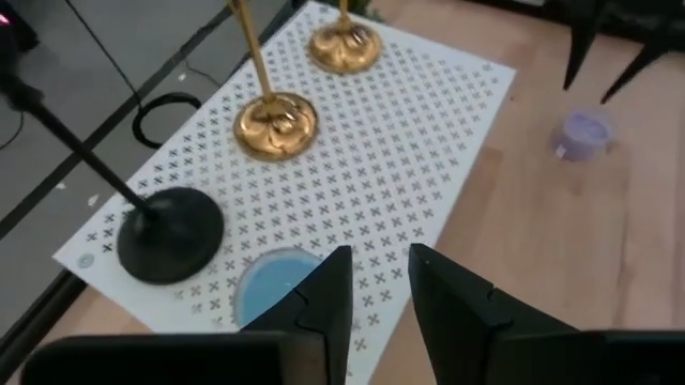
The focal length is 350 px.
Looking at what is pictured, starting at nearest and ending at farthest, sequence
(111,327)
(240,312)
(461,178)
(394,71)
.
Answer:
(240,312)
(461,178)
(394,71)
(111,327)

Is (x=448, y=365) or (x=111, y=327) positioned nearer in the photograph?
(x=448, y=365)

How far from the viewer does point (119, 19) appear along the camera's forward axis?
1.975 metres

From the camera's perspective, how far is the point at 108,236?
0.763 feet

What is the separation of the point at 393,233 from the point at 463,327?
16.2 cm

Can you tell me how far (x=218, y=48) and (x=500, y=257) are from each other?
6.197 feet

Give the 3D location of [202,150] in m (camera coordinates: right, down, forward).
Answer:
(-0.110, -0.035, 0.265)

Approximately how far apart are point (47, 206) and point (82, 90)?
2.158 feet

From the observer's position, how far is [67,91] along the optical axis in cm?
169.6

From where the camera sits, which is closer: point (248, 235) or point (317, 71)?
point (248, 235)

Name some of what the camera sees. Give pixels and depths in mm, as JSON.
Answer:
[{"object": "blue candle", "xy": [272, 289], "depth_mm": 172}]

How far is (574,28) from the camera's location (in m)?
0.345

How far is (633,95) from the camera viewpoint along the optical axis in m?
0.468

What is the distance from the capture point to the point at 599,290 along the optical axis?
342 mm

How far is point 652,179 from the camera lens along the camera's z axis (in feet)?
1.323

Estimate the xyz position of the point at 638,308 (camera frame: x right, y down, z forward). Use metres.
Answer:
(0.284, 0.109, 0.332)

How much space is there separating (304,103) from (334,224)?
0.106 m

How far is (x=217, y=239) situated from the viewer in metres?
0.227
